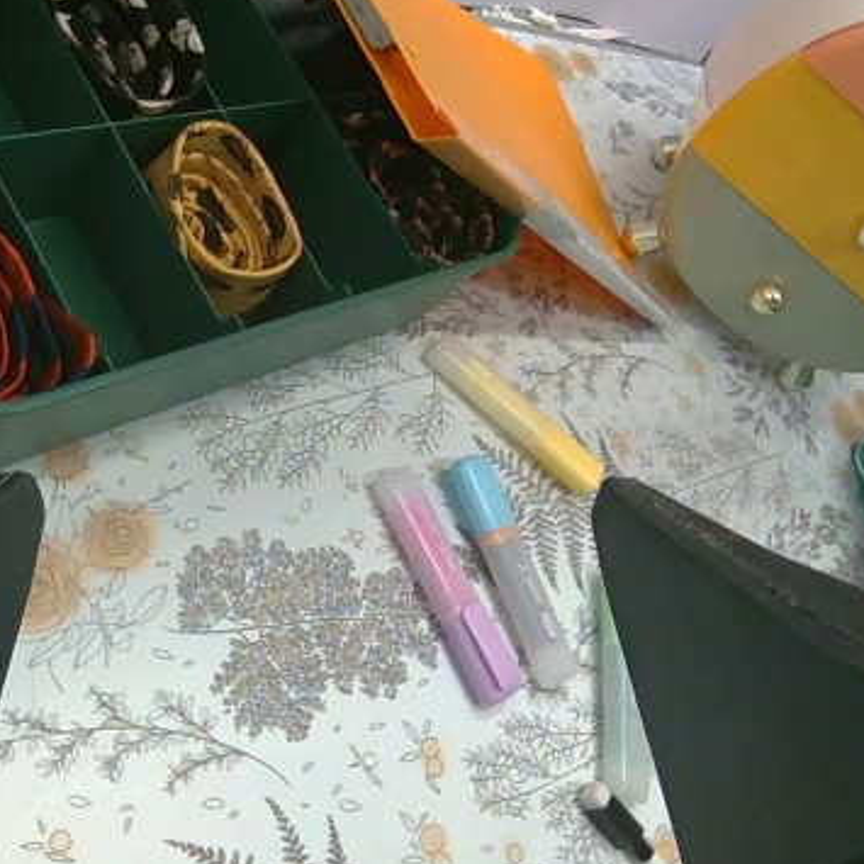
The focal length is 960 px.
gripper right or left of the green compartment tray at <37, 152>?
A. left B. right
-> B
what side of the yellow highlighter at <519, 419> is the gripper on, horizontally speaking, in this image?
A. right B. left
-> B
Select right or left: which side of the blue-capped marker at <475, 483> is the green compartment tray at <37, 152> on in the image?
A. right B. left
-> B
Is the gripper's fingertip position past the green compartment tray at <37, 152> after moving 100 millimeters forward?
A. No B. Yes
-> A
